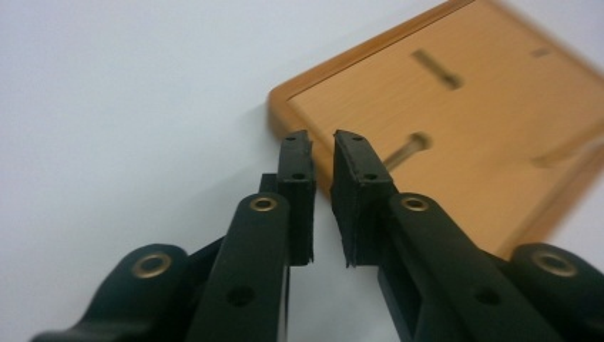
Operator: How far from the camera would you say the point at (39, 34) is?
Robot: 16.3 centimetres
Operator: How far from the camera would you say the point at (250, 69) is?
Robot: 17.0 centimetres
Operator: How far from the camera would you say the point at (180, 106) is?
Robot: 15.3 centimetres
Operator: How far from the camera would you say the point at (426, 106) is?
Robot: 15.4 centimetres
Operator: How far from the camera would you say the point at (130, 144) is?
Robot: 14.0 centimetres
Operator: How far from the camera would you say the point at (165, 14) is?
Robot: 18.1 centimetres
Operator: distance camera the point at (54, 214)
Robot: 12.2 centimetres
